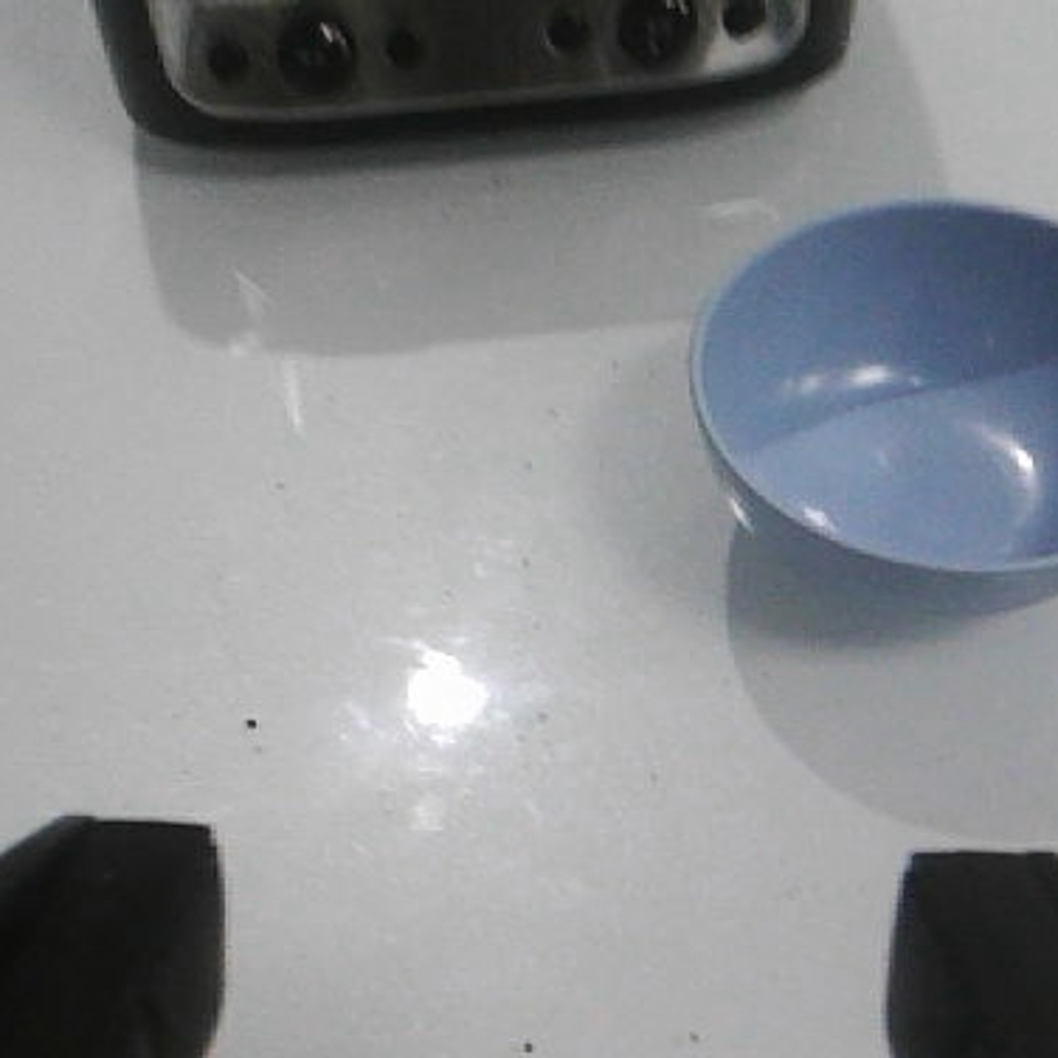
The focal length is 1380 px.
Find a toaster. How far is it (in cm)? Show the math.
Pixel: (204, 68)
Endpoints: (113, 70), (823, 70)
Size in pixels = 823 - 113 = 710 px
True size ≈ 24.5 cm
Distance from the camera = focal length * true size / size in pixels = 1380 * 24.5 / 710 = 47.6 cm
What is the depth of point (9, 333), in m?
0.460
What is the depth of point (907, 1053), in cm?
10.5
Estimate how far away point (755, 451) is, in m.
0.410
